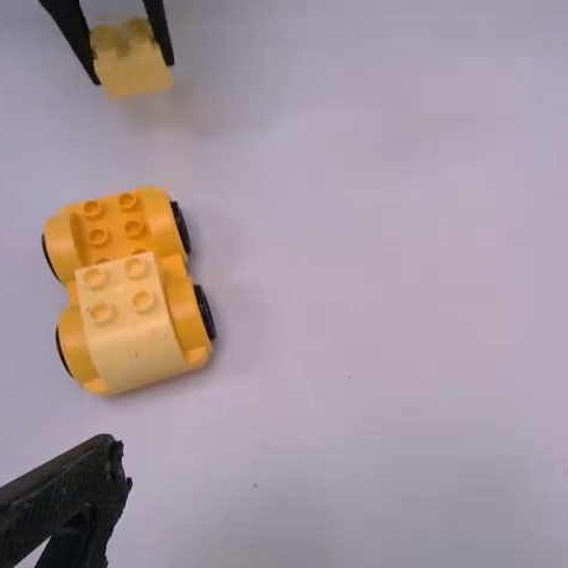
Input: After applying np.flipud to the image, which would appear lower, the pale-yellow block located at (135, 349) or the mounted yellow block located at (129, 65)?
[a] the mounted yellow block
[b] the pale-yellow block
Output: a
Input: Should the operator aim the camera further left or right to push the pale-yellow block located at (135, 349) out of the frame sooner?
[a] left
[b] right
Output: b
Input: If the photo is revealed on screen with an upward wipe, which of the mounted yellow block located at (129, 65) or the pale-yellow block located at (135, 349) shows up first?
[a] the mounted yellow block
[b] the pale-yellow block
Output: b
